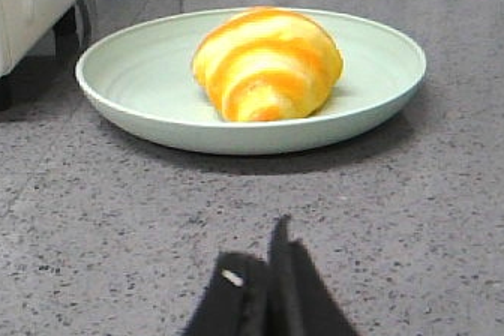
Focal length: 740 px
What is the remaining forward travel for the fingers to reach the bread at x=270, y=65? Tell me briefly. Still 262 millimetres.
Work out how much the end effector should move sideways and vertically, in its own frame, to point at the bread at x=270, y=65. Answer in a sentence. The gripper should go 5 millimetres right and 43 millimetres down.
